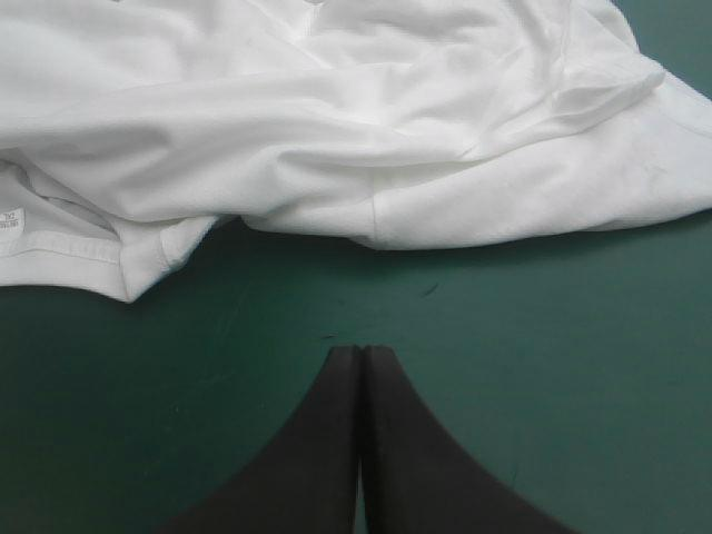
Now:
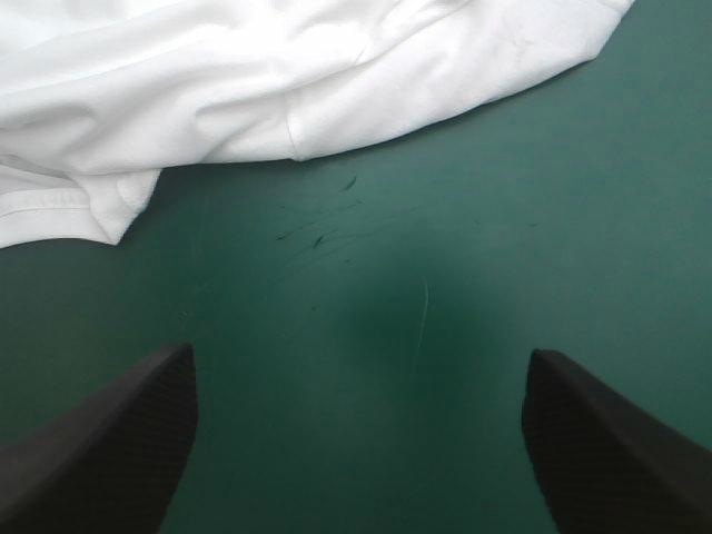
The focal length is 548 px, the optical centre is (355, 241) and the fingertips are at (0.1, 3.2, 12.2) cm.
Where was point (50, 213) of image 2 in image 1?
[73, 260]
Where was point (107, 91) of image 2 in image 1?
[194, 119]
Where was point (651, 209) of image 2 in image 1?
out of view
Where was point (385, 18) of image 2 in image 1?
[499, 127]
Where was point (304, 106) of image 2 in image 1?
[394, 189]
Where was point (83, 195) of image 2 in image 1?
[117, 249]
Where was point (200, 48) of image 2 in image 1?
[302, 107]
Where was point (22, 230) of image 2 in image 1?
[33, 270]
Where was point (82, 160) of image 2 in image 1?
[135, 201]
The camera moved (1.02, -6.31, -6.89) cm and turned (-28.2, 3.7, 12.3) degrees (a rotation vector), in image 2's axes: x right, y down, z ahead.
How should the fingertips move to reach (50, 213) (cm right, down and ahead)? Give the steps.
Match in image 1: (73, 260)
Lens distortion: small
Corrected for the turn = (73, 260) rotated by (28.2, -3.7, -12.3) degrees = (-19, 45)
Disparity in y = 45 - 213 = -168 px
Pixels from centre = 45 - 241 = -196 px
Depth = (focal length × move down - pixels from centre × move ahead) / disparity = (548 × (-6.31) - (-196) × (-6.89)) / (-168) = (-3457.88 - 1350.44) / (-168) = -4808.32 / (-168) = 28.6 cm
Right of the camera ≈ -15.7 cm
Down from the camera ≈ -1.5 cm
Offset = (right, down, depth) - fingertips = (-15.7, -1.5, 28.6) - (0.1, 3.2, 12.2) = (-15.8, -4.7, 16.4) cm
Would the fingertips close on that exact spot? no
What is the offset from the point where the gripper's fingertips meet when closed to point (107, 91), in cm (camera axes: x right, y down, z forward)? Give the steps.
Match in image 1: (194, 119)
Lens distortion: small
Corrected for the turn = (194, 119) rotated by (28.2, -3.7, -12.3) degrees = (41, -177)
Disparity in y = -177 - 91 = -268 px
Pixels from centre = -177 - 241 = -418 px
Depth = (focal length × move down - pixels from centre × move ahead) / disparity = (548 × (-6.31) - (-418) × (-6.89)) / (-268) = (-3457.88 - 2880.02) / (-268) = -6337.9 / (-268) = 23.6 cm
Right of the camera ≈ -10.6 cm
Down from the camera ≈ -6.4 cm
Offset = (right, down, depth) - fingertips = (-10.6, -6.4, 23.6) - (0.1, 3.2, 12.2) = (-10.7, -9.6, 11.4) cm
Would the fingertips close on that exact spot? no
